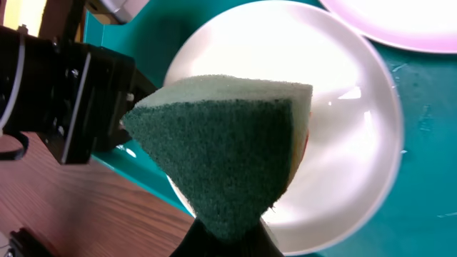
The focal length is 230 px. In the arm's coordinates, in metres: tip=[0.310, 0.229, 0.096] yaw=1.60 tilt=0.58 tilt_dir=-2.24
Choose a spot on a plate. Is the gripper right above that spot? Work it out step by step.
Plate: pixel (275, 40)
Where the gripper would land: (284, 163)
Gap right in the image ≈ -0.008 m
Gap up in the image ≈ 0.097 m
Image right, in the arm's axes = (cos(yaw), sin(yaw)) = (cos(1.60), sin(1.60)) = (-0.029, 1.000)
Image up, in the arm's axes = (-sin(yaw), cos(yaw)) = (-1.000, -0.029)
Move = gap right · image right + gap up · image up = -0.008 · (-0.029, 1.000) + 0.097 · (-1.000, -0.029) = (-0.097, -0.011) m
Goal = tip + move = (0.310, 0.229) + (-0.097, -0.011) = (0.213, 0.218) m
Distance to move = √((-0.097)² + (-0.011)²) = 0.098 m
Lined up (within 0.02 m)? 0.098 ≥ 0.02, so no
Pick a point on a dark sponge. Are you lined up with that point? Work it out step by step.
Dark sponge: pixel (216, 142)
Where the gripper would land: (284, 163)
Gap right in the image ≈ 0.012 m (measured in the arm's xy plane; from this camera angle, the point appears left of the landing spot)
Gap up in the image ≈ 0.034 m
Image right, in the arm's axes = (cos(yaw), sin(yaw)) = (cos(1.60), sin(1.60)) = (-0.029, 1.000)
Image up, in the arm's axes = (-sin(yaw), cos(yaw)) = (-1.000, -0.029)
Move = gap right · image right + gap up · image up = 0.012 · (-0.029, 1.000) + 0.034 · (-1.000, -0.029) = (-0.034, 0.011) m
Goal = tip + move = (0.310, 0.229) + (-0.034, 0.011) = (0.276, 0.240) m
Distance to move = √((-0.034)² + 0.011²) = 0.036 m
Lined up (within 0.02 m)? 0.036 ≥ 0.02, so no
